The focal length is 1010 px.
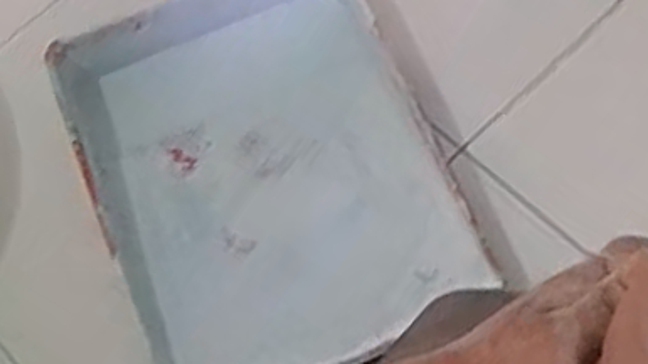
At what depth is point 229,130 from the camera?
2.958 feet

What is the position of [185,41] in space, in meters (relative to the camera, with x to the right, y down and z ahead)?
(-0.128, -0.131, 0.935)

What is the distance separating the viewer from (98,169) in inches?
35.05

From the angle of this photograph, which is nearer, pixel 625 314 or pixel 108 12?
pixel 625 314

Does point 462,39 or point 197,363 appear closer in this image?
point 197,363

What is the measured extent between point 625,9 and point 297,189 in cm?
35.5

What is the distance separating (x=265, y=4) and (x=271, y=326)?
12.11 inches

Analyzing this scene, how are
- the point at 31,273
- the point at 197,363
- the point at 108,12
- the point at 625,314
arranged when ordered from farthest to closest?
1. the point at 108,12
2. the point at 31,273
3. the point at 197,363
4. the point at 625,314

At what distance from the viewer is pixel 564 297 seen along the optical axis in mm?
485

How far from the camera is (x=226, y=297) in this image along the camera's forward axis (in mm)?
829

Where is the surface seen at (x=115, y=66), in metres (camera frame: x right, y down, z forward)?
(-0.193, -0.107, 0.926)

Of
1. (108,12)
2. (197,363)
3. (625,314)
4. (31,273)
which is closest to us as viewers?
(625,314)

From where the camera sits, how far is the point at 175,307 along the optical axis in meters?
0.822

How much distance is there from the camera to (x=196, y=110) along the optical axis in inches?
35.84

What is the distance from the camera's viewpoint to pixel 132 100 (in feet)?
3.017

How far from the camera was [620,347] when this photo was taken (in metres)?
0.436

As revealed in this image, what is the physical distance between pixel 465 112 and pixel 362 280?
0.190 m

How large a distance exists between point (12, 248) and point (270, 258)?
0.236 metres

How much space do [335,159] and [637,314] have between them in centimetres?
46.0

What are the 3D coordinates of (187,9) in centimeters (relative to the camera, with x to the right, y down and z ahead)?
(-12.6, -15.9, 92.7)

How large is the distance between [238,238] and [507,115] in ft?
0.873

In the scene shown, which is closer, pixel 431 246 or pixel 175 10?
pixel 431 246

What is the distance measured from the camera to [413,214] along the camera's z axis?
836mm
